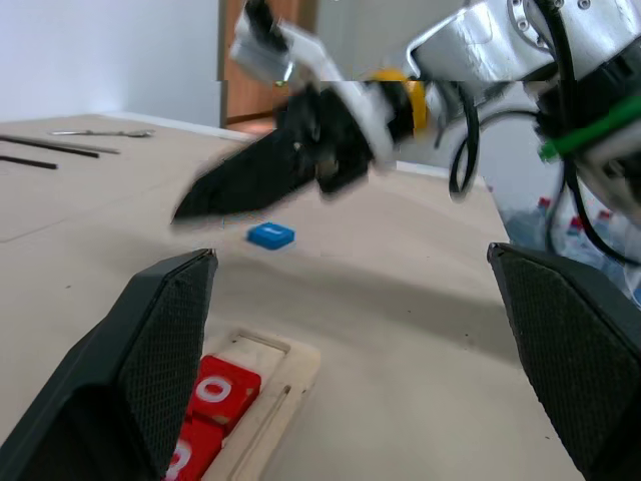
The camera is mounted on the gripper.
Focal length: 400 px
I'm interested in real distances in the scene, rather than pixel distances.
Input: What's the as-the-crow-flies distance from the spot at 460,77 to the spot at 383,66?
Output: around 42mm
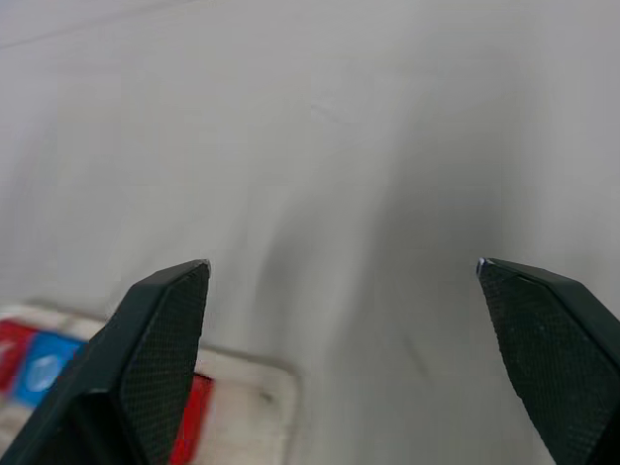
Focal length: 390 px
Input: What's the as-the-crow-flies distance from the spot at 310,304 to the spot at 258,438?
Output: around 49mm
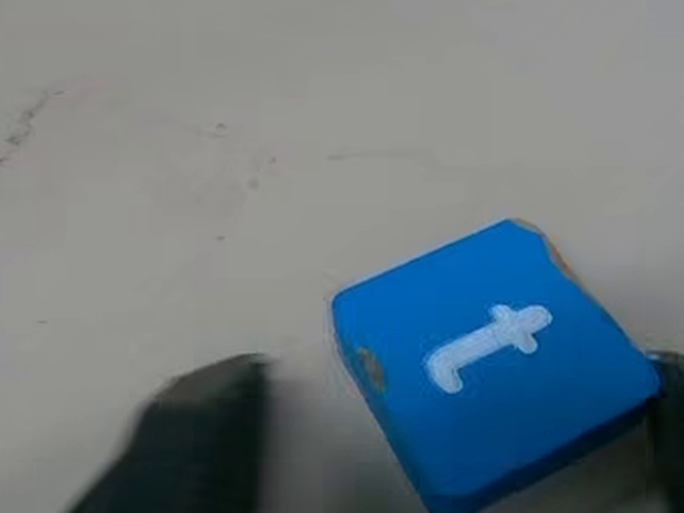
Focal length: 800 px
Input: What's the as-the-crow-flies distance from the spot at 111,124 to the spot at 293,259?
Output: around 42mm
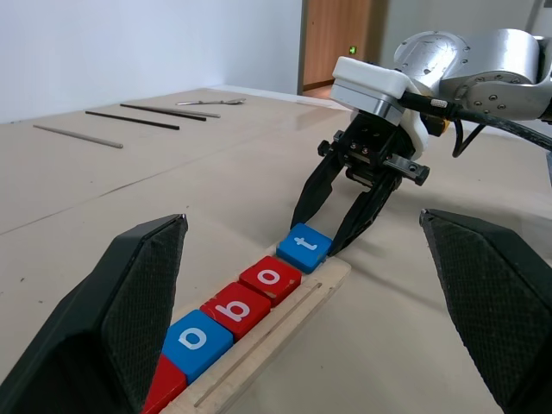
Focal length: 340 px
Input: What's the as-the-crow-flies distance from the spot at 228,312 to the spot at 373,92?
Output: around 155mm
